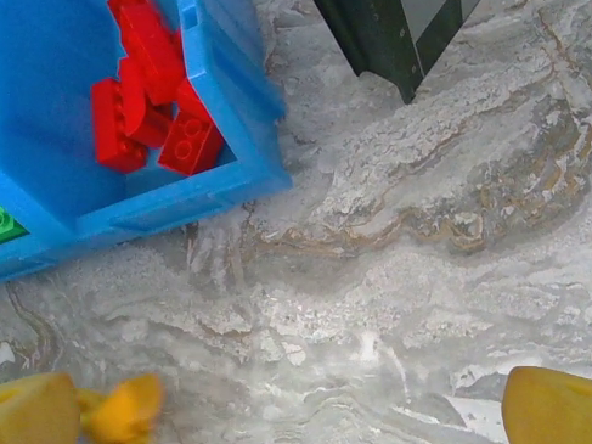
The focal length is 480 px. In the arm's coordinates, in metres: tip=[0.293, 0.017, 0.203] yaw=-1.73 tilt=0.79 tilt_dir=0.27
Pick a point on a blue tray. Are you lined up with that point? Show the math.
Blue tray: pixel (7, 35)
Where the gripper would land if lowered straight down: (425, 356)
Error right in the picture ≈ -0.222 m
Error up in the picture ≈ 0.199 m
Picture right, in the arm's axes = (cos(yaw), sin(yaw)) = (cos(-1.73), sin(-1.73)) = (-0.159, -0.987)
Picture up, in the arm's axes = (-sin(yaw), cos(yaw)) = (0.987, -0.159)
Move = error right * picture right + error up * picture up = -0.222 * (-0.159, -0.987) + 0.199 * (0.987, -0.159) = (0.232, 0.187) m
New position = tip + move = (0.293, 0.017) + (0.232, 0.187) = (0.525, 0.204) m
Length of the move = sqrt(0.232^2 + 0.187^2) = 0.298 m
Lined up (within 0.02 m)? 0.298 >= 0.02, so no
